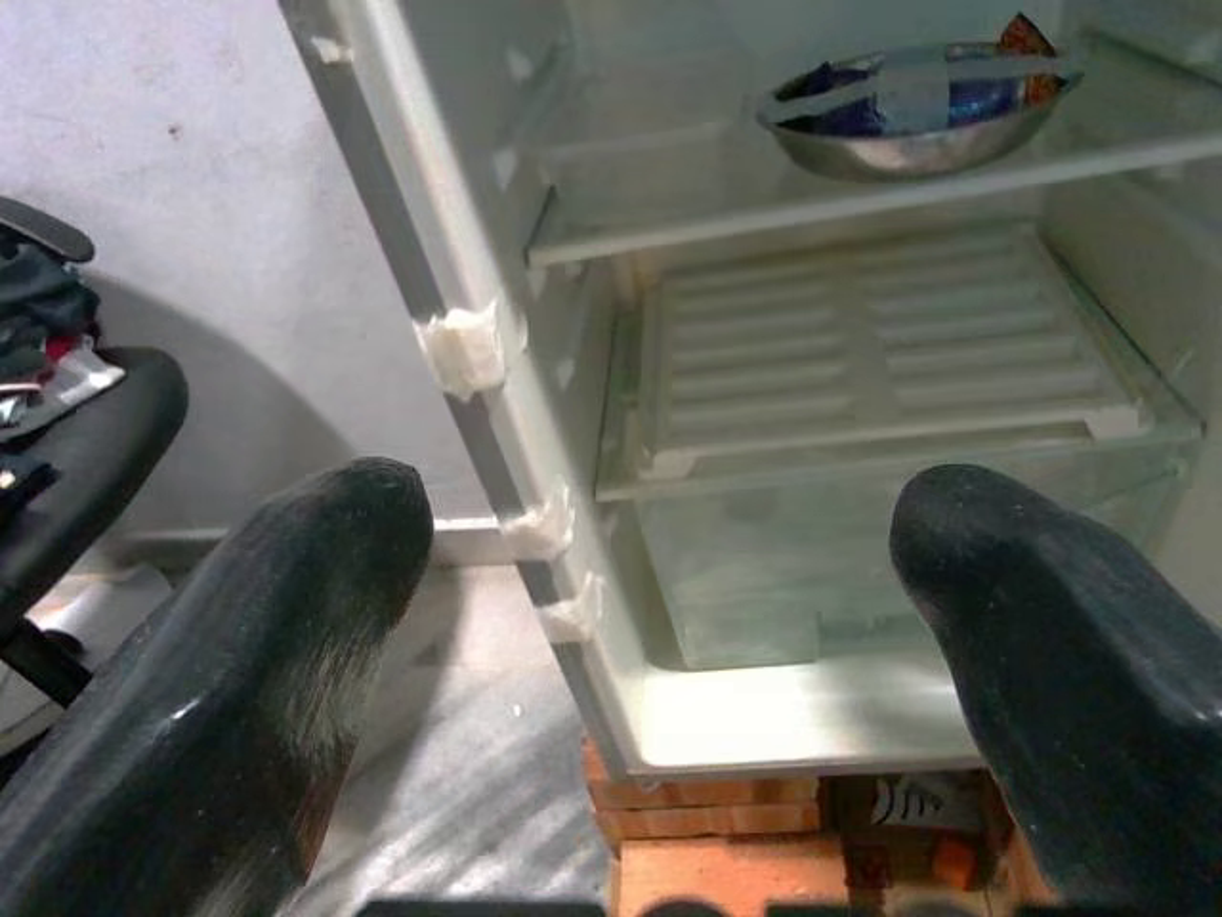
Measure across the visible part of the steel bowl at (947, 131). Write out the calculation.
Physical size ≈ 12.8 cm
Opposite edges: (785, 152), (1045, 120)
Size in pixels = √((1045 - 785)² + (152 - 120)²) = 262 px
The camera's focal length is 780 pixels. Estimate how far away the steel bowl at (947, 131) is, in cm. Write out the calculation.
Distance from the camera = focal length · physical size / size in pixels = 780 · 12.8 / 262 = 38.1 cm
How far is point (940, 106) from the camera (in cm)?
39.3
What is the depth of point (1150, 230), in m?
0.489
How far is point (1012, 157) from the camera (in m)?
0.390
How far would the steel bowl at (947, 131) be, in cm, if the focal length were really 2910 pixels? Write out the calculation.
Distance from the camera = focal length · physical size / size in pixels = 2910 · 12.8 / 262 = 142.2 cm
